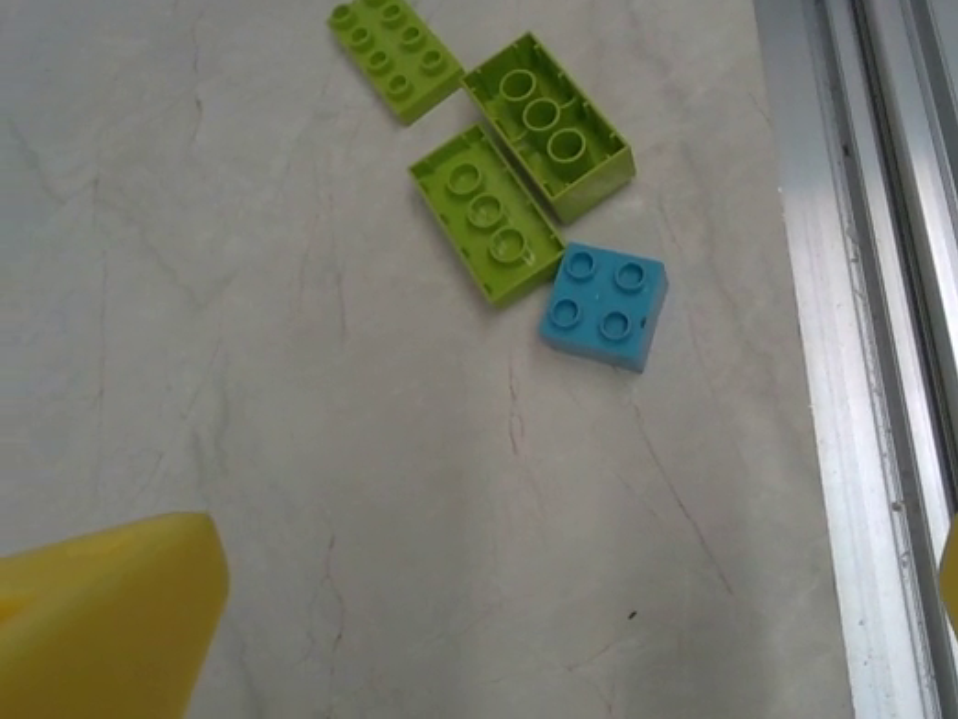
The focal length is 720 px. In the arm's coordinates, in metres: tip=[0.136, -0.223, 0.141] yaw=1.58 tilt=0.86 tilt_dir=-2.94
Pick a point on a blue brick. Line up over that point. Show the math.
Blue brick: pixel (606, 307)
Going straight down, the gripper lands at: (673, 563)
Offset right in the picture ~ -0.015 m
Offset up in the picture ~ 0.073 m
Picture right, in the arm's axes = (cos(yaw), sin(yaw)) = (cos(1.58), sin(1.58)) = (-0.009, 1.000)
Picture up, in the arm's axes = (-sin(yaw), cos(yaw)) = (-1.000, -0.009)
Move = offset right * picture right + offset up * picture up = -0.015 * (-0.009, 1.000) + 0.073 * (-1.000, -0.009) = (-0.073, -0.016) m
Goal = tip + move = (0.136, -0.223) + (-0.073, -0.016) = (0.063, -0.239) m
Length of the move = sqrt((-0.073)**2 + (-0.016)**2) = 0.075 m
Already lined up (within 0.02 m)? 0.075 >= 0.02, so no
